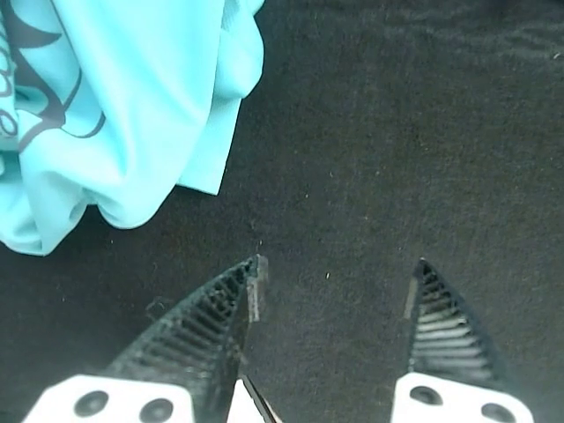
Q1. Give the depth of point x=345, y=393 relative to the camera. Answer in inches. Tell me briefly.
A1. Point x=345, y=393 lies at roughly 9.8 in from the camera.

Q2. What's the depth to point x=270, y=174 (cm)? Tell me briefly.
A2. Point x=270, y=174 is at a depth of 20.6 cm.

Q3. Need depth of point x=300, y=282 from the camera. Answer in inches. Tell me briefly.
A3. The estimated depth of point x=300, y=282 from the camera is 8.9 in.

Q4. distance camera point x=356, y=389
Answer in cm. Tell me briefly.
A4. Measured from the camera, point x=356, y=389 is 24.8 cm away.

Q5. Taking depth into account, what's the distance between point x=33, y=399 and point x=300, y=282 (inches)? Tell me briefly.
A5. Point x=33, y=399 and point x=300, y=282 sit about 7.2 in from each other.

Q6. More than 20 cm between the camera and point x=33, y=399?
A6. yes

